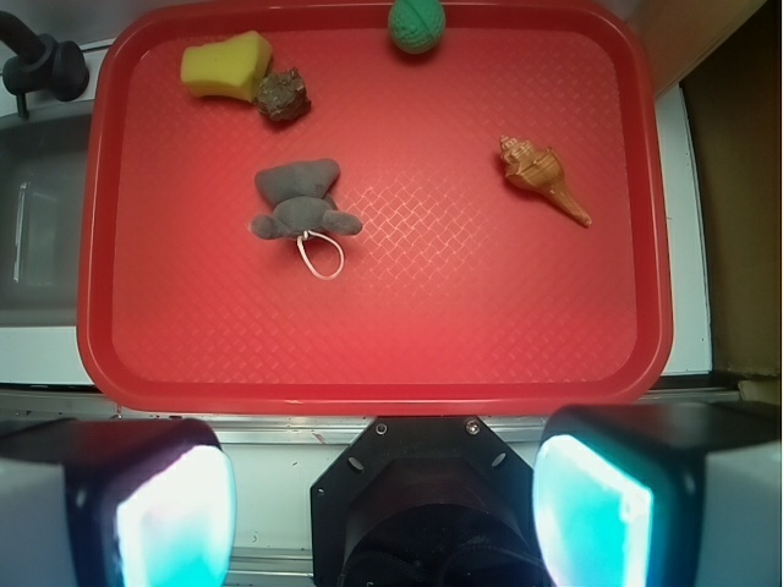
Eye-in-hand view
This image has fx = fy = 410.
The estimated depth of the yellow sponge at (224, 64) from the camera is 11.5 inches.
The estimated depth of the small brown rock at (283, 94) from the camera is 11.5 inches.
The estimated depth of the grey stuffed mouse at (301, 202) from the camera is 10.7 inches.
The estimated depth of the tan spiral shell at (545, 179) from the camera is 11.2 inches.
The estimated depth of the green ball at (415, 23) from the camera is 11.2 inches.
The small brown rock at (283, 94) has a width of 1.6 inches.
